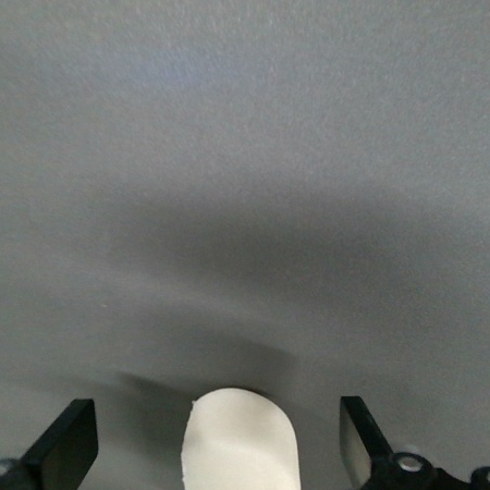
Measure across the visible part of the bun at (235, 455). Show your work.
Actual size ≈ 4.4 cm
Endpoints: (181, 455), (297, 455)
Size in the image = 297 - 181 = 116 px
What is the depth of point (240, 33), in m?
0.129
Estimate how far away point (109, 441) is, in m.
0.185
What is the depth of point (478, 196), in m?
0.143
